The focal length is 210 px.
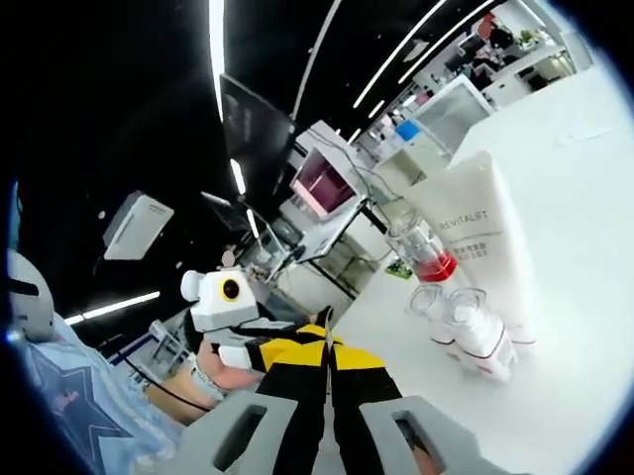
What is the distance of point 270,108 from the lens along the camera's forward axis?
46.7cm

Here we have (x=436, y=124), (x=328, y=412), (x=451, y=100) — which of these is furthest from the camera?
(x=436, y=124)

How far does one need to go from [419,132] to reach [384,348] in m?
2.832

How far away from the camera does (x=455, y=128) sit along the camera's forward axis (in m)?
0.882

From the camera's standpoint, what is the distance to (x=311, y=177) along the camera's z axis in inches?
30.91

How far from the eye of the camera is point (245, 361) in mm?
143

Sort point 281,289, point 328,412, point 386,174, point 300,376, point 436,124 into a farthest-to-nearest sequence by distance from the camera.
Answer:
1. point 386,174
2. point 281,289
3. point 436,124
4. point 328,412
5. point 300,376

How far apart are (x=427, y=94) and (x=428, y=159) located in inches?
100.59

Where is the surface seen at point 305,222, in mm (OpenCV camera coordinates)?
(-621, -646, 5196)

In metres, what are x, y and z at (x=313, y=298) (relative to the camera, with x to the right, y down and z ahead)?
(-0.146, 0.438, 1.777)

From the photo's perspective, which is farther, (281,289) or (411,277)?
(281,289)

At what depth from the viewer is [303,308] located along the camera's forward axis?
1.766m

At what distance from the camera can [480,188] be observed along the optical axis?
0.073 m

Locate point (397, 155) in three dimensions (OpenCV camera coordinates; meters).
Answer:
(1.058, -1.452, 2.953)

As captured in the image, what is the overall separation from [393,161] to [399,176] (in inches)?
10.38

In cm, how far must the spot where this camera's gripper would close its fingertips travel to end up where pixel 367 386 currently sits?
6.3

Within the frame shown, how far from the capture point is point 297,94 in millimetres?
2900

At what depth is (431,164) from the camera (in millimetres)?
2510

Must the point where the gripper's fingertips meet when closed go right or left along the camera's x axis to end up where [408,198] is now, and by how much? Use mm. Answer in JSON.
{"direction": "right", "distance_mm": 34}

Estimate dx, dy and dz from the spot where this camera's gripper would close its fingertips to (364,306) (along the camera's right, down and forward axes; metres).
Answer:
(0.063, 0.074, 0.319)

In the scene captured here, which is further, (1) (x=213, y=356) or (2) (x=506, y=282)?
(1) (x=213, y=356)

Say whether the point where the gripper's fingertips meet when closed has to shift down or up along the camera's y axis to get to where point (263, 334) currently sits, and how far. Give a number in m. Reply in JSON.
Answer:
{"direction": "down", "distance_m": 0.033}

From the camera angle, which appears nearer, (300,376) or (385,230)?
(300,376)

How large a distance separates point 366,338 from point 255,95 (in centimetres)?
66.7

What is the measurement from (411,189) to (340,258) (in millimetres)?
2523

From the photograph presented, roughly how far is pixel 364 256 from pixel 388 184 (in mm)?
1706

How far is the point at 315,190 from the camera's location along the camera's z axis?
2.731ft
